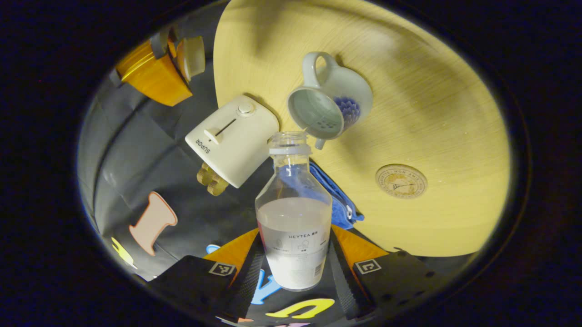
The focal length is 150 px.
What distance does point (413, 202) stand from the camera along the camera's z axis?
8.90 inches

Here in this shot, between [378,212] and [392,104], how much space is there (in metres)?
0.364

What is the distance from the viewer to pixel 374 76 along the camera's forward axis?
0.114 m

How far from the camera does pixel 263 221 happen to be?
0.093m

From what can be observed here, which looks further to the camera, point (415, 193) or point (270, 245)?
point (415, 193)

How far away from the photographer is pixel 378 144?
0.193 meters

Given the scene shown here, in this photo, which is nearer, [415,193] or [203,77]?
[415,193]

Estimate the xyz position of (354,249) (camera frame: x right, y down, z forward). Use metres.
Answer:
(0.046, 0.068, 0.083)

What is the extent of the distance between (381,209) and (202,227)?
0.546 m

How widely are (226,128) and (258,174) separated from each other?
236 millimetres

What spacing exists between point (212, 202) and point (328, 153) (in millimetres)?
380

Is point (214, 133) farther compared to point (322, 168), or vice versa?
point (322, 168)

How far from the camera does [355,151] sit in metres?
0.240

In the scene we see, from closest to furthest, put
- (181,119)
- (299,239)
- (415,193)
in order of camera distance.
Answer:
1. (299,239)
2. (415,193)
3. (181,119)

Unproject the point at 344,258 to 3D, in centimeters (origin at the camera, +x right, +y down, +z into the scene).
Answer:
(3.5, 6.9, 7.4)

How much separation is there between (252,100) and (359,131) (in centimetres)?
23.1

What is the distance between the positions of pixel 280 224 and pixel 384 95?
7.33 inches

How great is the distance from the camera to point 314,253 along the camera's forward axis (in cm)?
9.1

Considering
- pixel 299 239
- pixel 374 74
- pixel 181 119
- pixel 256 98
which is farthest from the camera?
pixel 181 119

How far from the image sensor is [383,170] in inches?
8.79

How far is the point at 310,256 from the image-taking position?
0.294 feet

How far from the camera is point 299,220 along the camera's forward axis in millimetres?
86

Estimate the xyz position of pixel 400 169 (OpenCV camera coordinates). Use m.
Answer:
(0.180, 0.004, 0.192)
